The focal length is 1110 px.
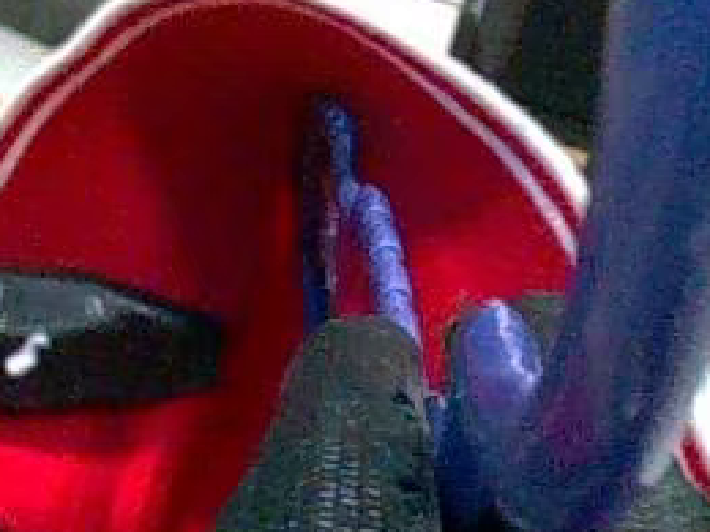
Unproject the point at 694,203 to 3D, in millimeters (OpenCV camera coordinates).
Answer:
(20, -4, 64)

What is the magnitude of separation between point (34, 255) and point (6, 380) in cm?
2.6

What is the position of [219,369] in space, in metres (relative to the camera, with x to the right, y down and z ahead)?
(-0.028, 0.021, 0.225)

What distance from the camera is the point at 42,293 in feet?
0.70

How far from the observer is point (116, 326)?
0.708 feet

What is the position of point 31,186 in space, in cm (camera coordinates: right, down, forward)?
(-6.4, -1.6, 21.7)

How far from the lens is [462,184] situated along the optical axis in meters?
0.17

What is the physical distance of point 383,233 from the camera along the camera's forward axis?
0.14 meters

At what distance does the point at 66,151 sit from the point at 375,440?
16.0 cm

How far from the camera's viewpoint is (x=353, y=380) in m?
0.08

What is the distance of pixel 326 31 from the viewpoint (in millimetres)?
186

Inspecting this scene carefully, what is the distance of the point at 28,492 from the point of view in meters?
0.22

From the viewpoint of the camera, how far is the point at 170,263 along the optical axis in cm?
22.5

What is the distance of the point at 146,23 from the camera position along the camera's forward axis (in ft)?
0.66
